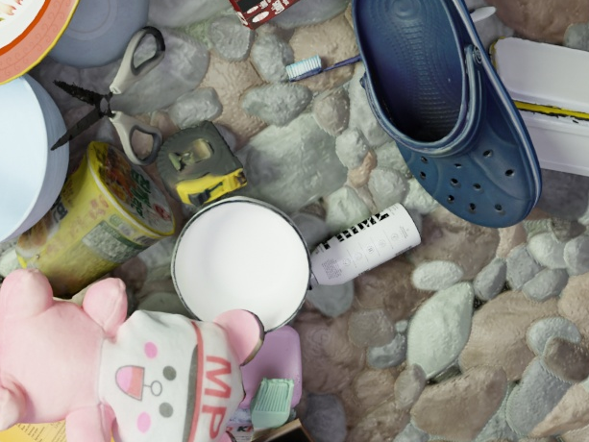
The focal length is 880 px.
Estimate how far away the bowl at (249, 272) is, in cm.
74.5
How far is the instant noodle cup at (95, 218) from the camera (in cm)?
72.4
